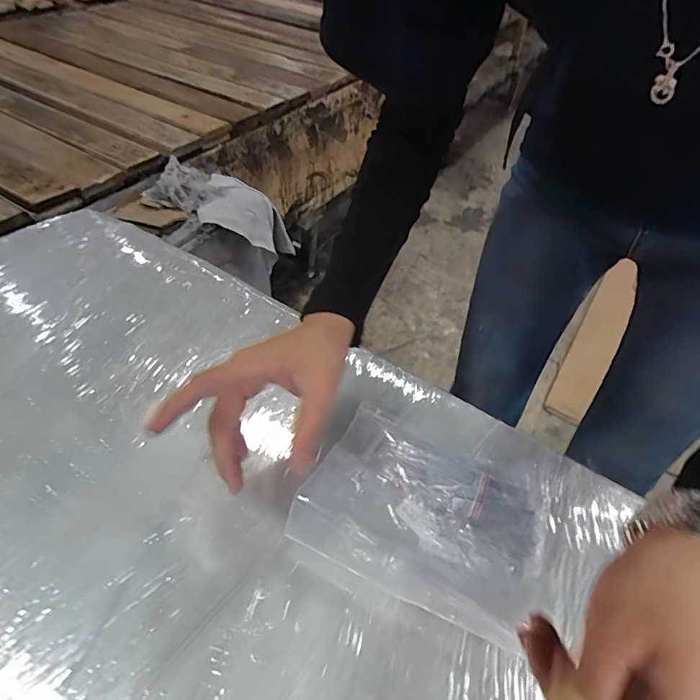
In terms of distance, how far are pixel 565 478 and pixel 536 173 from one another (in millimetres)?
308

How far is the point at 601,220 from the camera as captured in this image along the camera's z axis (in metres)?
0.47

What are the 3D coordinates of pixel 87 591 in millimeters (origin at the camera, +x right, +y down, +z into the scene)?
(-177, 163, 310)

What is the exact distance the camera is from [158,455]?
1.240 ft

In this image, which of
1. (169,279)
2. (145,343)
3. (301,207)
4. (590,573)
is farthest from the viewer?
(301,207)

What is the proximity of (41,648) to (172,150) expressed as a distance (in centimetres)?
96.8

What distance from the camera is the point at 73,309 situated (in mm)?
487

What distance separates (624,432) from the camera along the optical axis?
0.55 m

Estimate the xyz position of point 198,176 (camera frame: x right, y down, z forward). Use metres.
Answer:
(-0.337, -0.385, 1.019)

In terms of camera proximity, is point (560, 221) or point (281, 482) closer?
point (281, 482)

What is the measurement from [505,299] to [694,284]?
18.0cm

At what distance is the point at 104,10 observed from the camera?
2.18m

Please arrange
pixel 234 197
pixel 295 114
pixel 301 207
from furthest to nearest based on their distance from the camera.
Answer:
pixel 301 207 → pixel 295 114 → pixel 234 197

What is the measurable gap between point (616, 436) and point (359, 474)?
367 millimetres

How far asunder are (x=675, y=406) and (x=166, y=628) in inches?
20.65

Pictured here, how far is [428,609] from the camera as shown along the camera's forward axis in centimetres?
31.9

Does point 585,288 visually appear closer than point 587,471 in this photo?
No

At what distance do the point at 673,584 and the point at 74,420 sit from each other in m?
0.43

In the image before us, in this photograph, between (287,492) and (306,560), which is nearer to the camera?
(306,560)

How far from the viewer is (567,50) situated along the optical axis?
17.25 inches

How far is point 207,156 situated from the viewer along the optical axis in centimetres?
104.8

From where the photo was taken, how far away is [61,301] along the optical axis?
49.7 centimetres

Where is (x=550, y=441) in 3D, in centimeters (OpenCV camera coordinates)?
(54.8, 25.1, 125.3)
